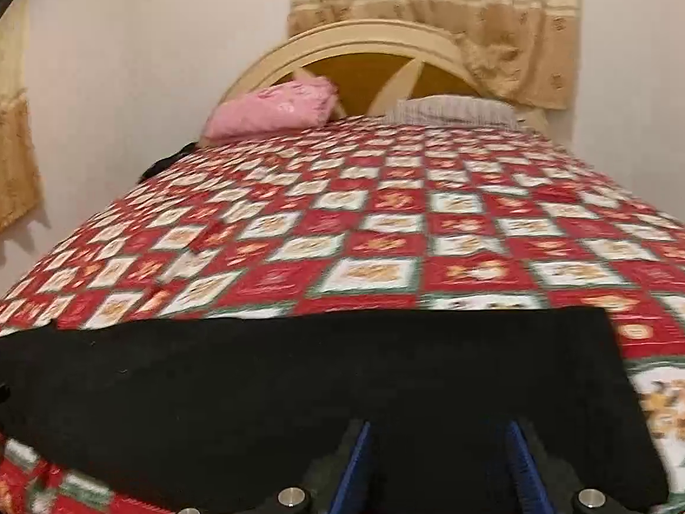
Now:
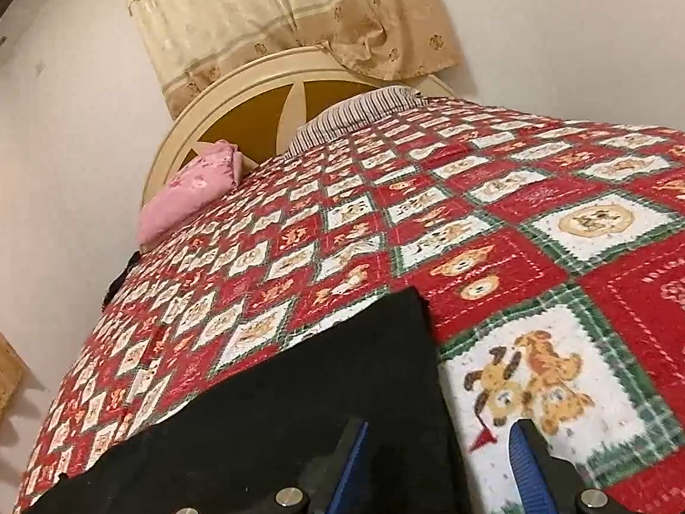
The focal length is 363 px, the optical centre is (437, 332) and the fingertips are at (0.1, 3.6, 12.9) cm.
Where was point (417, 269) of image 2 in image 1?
[567, 290]
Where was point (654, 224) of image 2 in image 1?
out of view
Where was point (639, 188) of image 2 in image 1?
out of view
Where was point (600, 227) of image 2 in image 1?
out of view
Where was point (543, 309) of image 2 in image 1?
out of view
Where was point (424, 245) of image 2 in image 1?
[560, 271]
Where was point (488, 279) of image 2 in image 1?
[642, 327]
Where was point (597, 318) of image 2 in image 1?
out of view
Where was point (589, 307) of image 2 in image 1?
out of view
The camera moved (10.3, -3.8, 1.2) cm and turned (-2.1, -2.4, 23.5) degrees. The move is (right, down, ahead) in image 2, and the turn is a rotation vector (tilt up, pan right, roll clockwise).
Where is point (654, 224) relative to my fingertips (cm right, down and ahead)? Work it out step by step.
Same point in image 1: out of view, so can't triangulate
Depth by eye ~ 18.1 cm
Right of the camera ~ 12.9 cm
Down from the camera ~ -6.4 cm
Offset = (right, down, depth) - fingertips = (12.9, -6.4, 18.1) - (0.1, 3.6, 12.9) = (12.8, -10.0, 5.2) cm
Between the fingers? no
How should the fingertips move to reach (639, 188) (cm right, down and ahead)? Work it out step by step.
Same point in image 1: out of view, so can't triangulate
Depth by eye ~ 22.8 cm
Right of the camera ~ 15.3 cm
Down from the camera ~ -10.9 cm
Offset = (right, down, depth) - fingertips = (15.3, -10.9, 22.8) - (0.1, 3.6, 12.9) = (15.2, -14.5, 9.9) cm
Between the fingers? no
